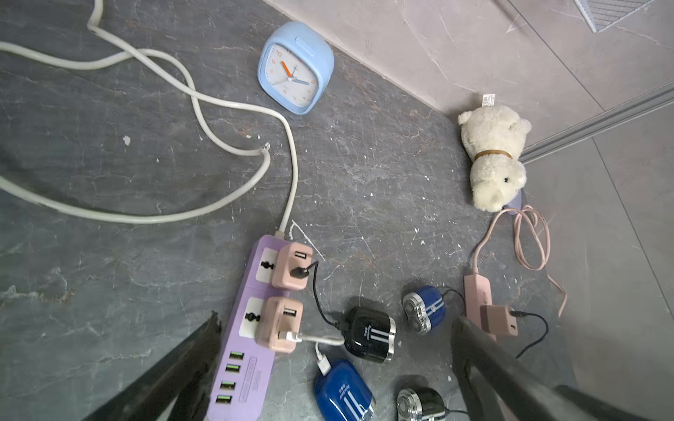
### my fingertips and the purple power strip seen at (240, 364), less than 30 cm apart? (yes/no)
yes

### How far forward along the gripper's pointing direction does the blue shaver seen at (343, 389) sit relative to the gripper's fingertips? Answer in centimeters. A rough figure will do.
Something like 8 cm.

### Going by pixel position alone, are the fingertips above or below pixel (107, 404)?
In the frame, the fingertips are above pixel (107, 404).

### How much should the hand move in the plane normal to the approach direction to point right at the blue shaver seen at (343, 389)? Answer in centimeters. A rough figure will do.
Aligning the claw with the blue shaver seen at (343, 389) in the gripper frame takes 1 cm to the right and 20 cm down.

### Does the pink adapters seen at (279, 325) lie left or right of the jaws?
Should be left.

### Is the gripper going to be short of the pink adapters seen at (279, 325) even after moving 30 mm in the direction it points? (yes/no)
yes

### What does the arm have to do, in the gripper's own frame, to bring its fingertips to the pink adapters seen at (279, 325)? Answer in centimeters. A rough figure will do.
In the end effector's own frame, reaching the pink adapters seen at (279, 325) takes a move of 5 cm to the left, 9 cm down and 7 cm forward.

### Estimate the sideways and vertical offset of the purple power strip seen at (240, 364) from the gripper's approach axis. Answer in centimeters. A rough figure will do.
Go 9 cm to the left and 14 cm down.

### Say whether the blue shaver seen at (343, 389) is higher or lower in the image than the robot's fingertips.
In the image, the blue shaver seen at (343, 389) appears lower than the robot's fingertips.

